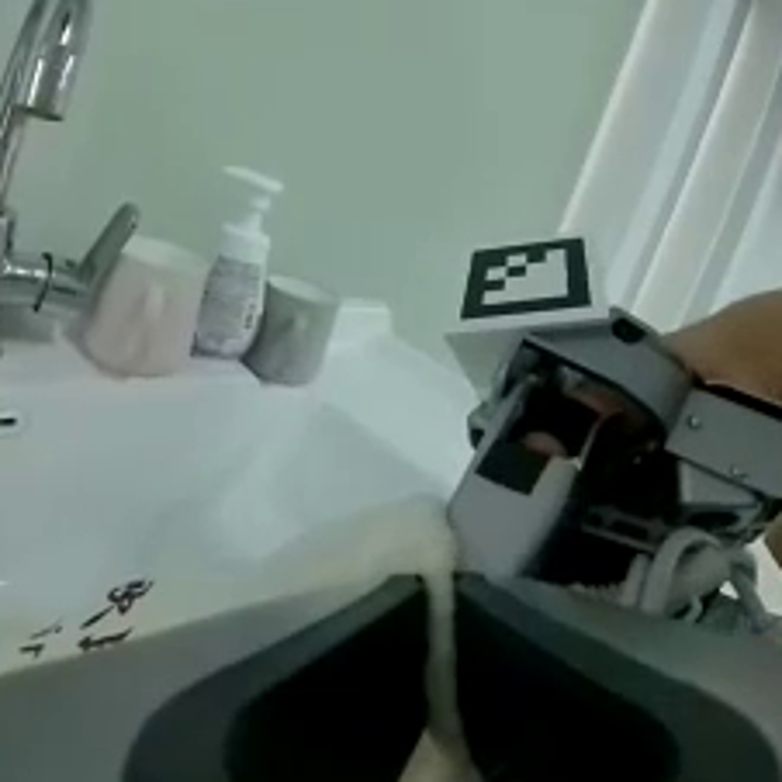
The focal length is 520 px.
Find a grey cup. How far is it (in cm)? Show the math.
Pixel: (295, 330)
Endpoints: (275, 382), (309, 284)
Apparent size = √((309 - 275)² + (382 - 284)²) = 104 px
Physical size ≈ 10.1 cm
Depth = focal length · physical size / apparent size = 520 · 10.1 / 104 = 50.5 cm
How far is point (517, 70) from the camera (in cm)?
98.8
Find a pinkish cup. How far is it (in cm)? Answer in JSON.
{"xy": [143, 309], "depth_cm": 35.5}
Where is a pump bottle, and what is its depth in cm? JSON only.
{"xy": [237, 275], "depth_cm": 43.1}
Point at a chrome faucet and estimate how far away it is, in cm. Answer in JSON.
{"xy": [8, 157], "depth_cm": 26.8}
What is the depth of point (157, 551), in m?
0.383
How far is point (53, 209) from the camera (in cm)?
47.3
